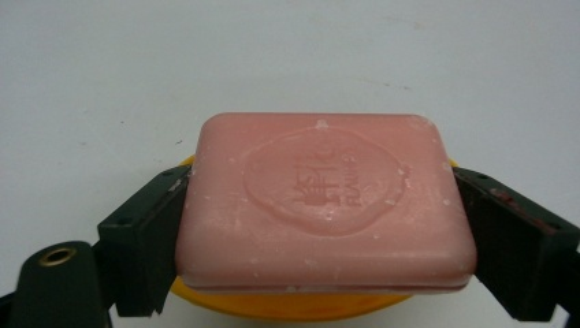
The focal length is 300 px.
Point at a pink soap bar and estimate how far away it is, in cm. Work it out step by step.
Location: (323, 212)
Edge pixels: (186, 202), (461, 204)
Size in pixels = √((461 - 186)² + (204 - 202)²) = 275 px
Physical size ≈ 7.2 cm
Depth = focal length · physical size / size in pixels = 300 · 7.2 / 275 = 7.9 cm
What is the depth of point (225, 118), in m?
0.090
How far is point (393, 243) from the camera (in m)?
0.070
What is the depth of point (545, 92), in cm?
20.7
